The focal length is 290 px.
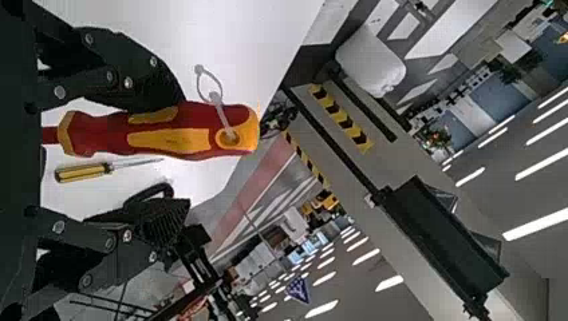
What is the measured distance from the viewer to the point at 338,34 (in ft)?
7.432

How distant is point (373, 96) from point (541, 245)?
8.210 feet

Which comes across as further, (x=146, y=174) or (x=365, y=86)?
(x=365, y=86)

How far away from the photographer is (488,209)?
201.29 inches

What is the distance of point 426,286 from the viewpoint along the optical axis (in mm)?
2587

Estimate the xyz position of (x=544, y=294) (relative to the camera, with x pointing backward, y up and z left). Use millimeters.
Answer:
(-2442, -1153, -2203)

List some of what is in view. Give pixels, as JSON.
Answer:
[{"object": "handle", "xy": [190, 139]}]

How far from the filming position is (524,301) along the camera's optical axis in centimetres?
227.4

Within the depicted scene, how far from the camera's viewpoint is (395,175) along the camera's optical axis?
2.549m

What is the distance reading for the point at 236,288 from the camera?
8.918 metres

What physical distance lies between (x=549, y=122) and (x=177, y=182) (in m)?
10.041

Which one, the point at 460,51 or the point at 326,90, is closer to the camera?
the point at 326,90

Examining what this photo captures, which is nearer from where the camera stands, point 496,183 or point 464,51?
point 464,51

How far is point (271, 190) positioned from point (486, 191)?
14.751 ft

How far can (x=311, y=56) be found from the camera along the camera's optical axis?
7.497 ft

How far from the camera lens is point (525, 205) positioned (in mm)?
4263

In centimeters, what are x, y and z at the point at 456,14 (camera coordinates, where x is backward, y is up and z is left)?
(-107.9, 54.6, -64.5)

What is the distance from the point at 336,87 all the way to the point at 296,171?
3090mm
